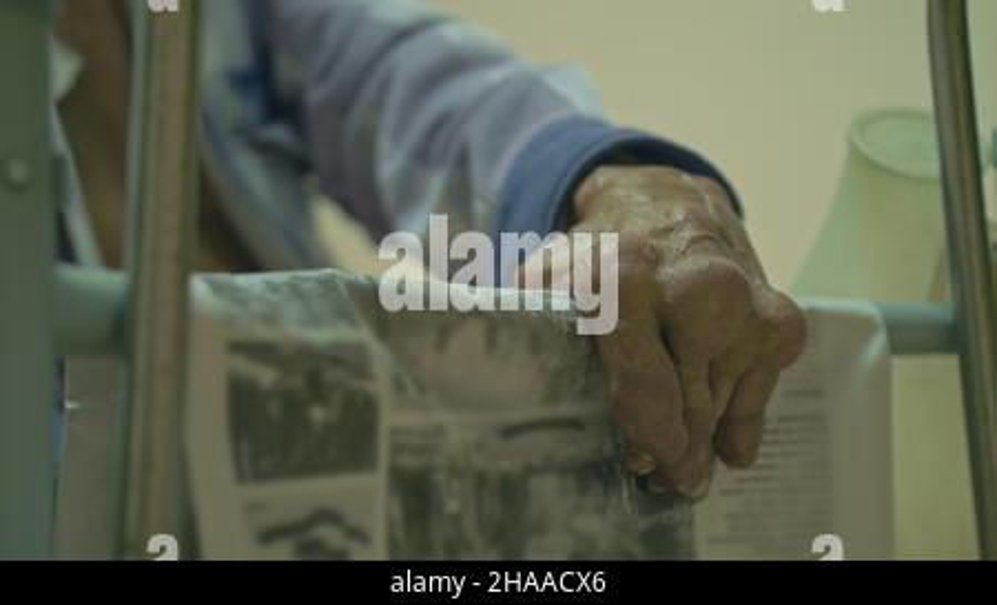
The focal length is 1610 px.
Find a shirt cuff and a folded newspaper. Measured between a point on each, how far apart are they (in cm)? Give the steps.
Shirt cuff: pixel (572, 165), depth: about 83.3 cm
Folded newspaper: pixel (492, 437), depth: about 63.3 cm
Difference in the image plane: about 13.1 cm
Depth difference = 83.3 - 63.3 = 20.0 cm
Distance = sqrt(difference in the image plane^2 + depth difference^2) = sqrt(13.1^2 + 20.0^2) = 23.9 cm
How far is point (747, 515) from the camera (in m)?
0.692
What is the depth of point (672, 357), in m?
0.661
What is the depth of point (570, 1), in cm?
113.4
